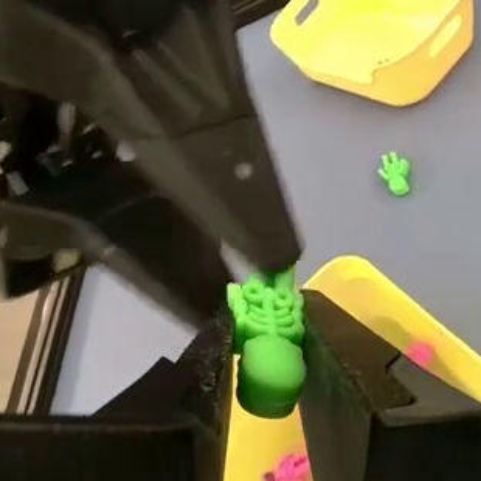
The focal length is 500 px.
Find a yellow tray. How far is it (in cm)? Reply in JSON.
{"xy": [371, 30], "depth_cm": 45.6}
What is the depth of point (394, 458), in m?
0.056
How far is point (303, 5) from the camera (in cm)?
45.7
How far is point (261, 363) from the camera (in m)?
0.091
